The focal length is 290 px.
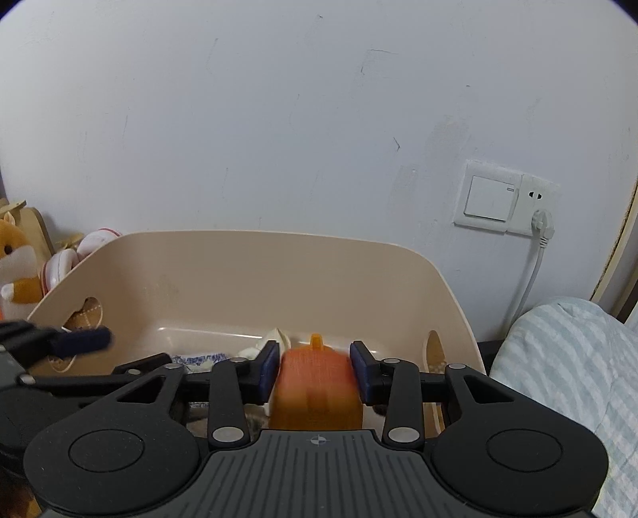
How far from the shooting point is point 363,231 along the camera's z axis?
362 millimetres

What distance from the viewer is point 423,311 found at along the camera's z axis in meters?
0.213

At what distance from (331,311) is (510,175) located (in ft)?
0.927

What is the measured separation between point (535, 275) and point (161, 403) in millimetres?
451

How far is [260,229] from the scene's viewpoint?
364 millimetres

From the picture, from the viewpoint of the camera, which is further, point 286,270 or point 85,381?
point 286,270

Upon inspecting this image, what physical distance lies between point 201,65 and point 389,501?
0.369m

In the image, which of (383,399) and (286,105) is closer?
(383,399)

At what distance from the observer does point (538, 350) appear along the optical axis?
9.68 inches

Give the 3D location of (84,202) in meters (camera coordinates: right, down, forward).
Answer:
(-0.350, -0.118, 0.335)

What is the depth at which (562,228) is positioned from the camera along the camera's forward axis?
0.337 metres

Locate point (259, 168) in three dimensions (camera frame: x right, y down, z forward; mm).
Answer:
(-66, -128, 319)

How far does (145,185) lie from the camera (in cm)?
32.7

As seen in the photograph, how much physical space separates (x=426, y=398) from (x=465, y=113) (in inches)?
12.51

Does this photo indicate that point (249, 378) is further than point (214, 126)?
No

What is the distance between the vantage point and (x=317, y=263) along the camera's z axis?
0.245 m

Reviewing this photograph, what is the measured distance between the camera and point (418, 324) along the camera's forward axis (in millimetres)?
220

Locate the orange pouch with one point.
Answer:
[317,392]
